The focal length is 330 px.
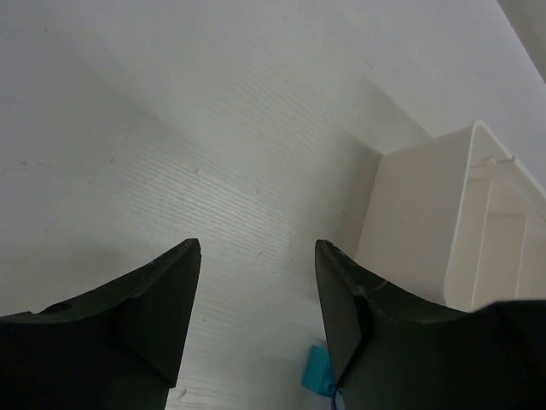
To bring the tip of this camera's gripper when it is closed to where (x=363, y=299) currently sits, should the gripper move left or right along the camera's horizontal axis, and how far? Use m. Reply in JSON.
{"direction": "right", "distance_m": 0.028}

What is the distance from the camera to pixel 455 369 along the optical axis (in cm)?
4.5

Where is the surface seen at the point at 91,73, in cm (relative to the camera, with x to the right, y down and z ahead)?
(-10.2, -7.5, 18.4)

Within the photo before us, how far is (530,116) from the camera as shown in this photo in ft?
1.78

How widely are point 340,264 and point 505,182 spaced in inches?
11.11

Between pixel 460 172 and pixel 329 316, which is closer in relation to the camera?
pixel 329 316

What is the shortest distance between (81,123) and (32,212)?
0.173 ft

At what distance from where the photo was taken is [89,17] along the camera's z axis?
0.603 feet

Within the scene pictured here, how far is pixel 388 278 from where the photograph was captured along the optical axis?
0.25 meters

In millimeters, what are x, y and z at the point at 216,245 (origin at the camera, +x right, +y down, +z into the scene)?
(-39, 24, 223)

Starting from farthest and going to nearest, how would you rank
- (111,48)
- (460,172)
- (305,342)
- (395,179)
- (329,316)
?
(395,179), (305,342), (460,172), (111,48), (329,316)

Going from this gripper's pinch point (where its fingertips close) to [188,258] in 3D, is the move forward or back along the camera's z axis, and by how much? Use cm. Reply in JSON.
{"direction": "back", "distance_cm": 2.2}

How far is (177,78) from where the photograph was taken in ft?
0.69

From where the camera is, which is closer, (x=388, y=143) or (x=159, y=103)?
(x=159, y=103)

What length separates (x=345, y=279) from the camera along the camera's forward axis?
9.7cm

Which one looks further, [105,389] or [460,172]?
[460,172]

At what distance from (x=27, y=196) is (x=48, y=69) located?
6.7 centimetres

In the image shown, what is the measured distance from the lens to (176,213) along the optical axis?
8.19 inches

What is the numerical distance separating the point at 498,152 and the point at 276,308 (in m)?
0.22

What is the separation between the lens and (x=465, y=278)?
0.29m

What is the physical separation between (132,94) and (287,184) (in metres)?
0.12

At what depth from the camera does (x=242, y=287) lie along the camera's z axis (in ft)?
0.76

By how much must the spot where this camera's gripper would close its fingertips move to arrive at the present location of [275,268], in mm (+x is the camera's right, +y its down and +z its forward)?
(7, 28, 100)

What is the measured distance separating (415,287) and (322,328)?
84 mm

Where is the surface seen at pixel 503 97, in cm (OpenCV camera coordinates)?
(33.8, -16.5, 48.7)

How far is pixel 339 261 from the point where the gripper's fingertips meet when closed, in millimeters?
45

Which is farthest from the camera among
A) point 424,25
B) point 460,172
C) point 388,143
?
point 424,25
